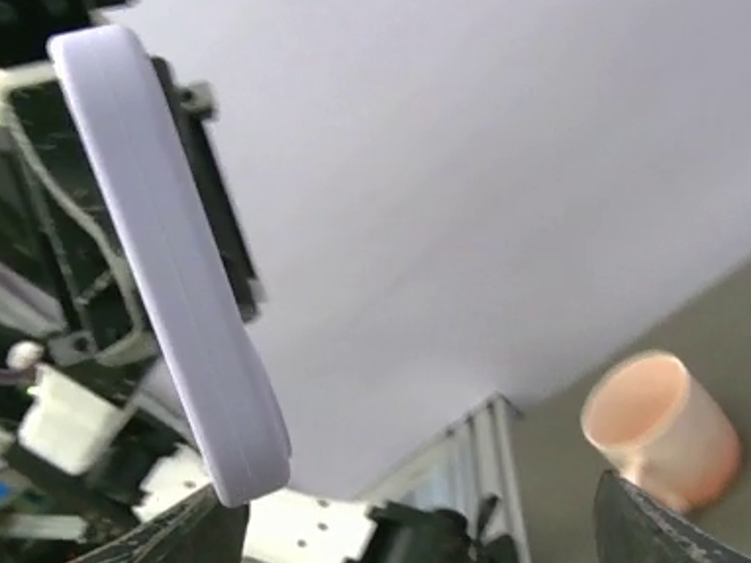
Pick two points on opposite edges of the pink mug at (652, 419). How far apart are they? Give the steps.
True size ≈ 12.3 cm
Edge pixels: (606, 373), (724, 491)
Size in pixels = √((724 − 606)² + (491 − 373)²) = 167 px
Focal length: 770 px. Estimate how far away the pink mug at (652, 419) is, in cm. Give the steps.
Distance from the camera = focal length × true size ÷ size in pixels = 770 × 12.3 ÷ 167 = 56.7 cm
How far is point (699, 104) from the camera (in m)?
0.692
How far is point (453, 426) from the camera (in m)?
0.894
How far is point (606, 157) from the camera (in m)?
0.718
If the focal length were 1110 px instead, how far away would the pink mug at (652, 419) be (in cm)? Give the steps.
Distance from the camera = focal length × true size ÷ size in pixels = 1110 × 12.3 ÷ 167 = 81.8 cm
